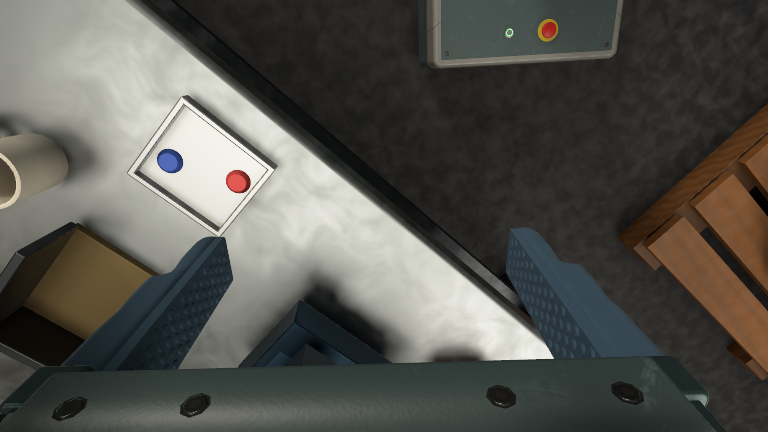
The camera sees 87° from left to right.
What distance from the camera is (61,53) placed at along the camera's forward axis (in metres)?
0.416

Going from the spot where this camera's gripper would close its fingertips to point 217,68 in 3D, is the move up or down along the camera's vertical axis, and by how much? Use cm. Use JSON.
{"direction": "up", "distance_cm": 17.3}

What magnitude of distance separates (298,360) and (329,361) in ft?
0.121

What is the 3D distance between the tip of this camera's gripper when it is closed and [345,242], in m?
0.349

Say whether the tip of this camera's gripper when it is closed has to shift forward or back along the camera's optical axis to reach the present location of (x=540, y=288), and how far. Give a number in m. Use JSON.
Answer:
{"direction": "back", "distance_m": 0.034}

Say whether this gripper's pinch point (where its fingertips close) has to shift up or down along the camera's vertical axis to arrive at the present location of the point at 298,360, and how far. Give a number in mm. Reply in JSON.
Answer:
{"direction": "down", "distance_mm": 137}

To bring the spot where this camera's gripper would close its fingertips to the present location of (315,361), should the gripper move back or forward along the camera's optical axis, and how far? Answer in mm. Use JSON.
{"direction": "forward", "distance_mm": 267}

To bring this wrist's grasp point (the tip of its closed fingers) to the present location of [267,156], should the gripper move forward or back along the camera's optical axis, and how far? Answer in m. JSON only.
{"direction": "forward", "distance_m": 0.302}

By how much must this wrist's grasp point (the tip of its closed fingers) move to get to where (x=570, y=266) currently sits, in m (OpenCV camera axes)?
(0.066, 0.001, -0.034)

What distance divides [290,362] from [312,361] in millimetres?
32

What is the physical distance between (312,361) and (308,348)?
1.7 centimetres

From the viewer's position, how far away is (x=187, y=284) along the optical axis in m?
0.128

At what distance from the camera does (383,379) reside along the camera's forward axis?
2.79 inches

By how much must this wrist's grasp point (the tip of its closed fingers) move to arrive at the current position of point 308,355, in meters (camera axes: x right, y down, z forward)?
(-0.074, 0.132, 0.267)

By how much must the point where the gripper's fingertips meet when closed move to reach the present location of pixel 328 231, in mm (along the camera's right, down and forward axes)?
(-62, 4, 339)

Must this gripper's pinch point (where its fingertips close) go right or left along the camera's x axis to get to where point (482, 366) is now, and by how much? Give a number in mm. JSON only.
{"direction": "right", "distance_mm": 24}

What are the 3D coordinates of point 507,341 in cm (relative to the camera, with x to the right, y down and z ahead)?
(17.6, 17.9, 57.8)

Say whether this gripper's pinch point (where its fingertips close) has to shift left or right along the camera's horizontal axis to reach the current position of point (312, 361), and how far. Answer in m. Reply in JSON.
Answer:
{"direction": "left", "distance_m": 0.069}

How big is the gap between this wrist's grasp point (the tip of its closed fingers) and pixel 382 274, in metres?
0.370

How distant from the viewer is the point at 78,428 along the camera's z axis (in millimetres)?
63
